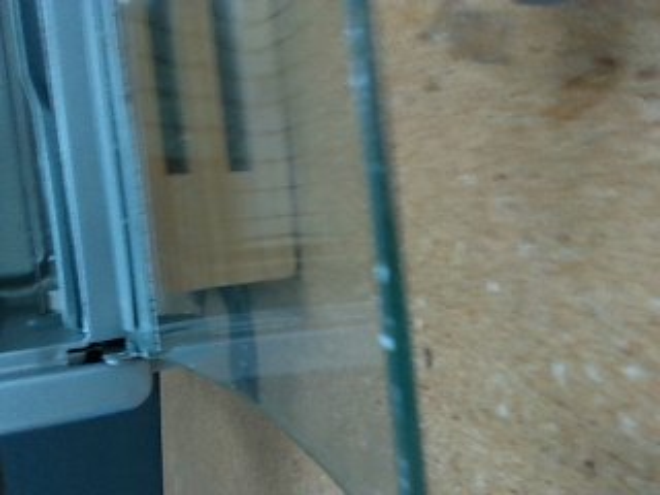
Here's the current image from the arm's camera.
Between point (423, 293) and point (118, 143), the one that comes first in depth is point (423, 293).
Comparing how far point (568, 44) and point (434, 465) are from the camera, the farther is point (434, 465).
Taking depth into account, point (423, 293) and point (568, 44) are eight centimetres apart.
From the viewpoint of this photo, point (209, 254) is twenty-four centimetres away.
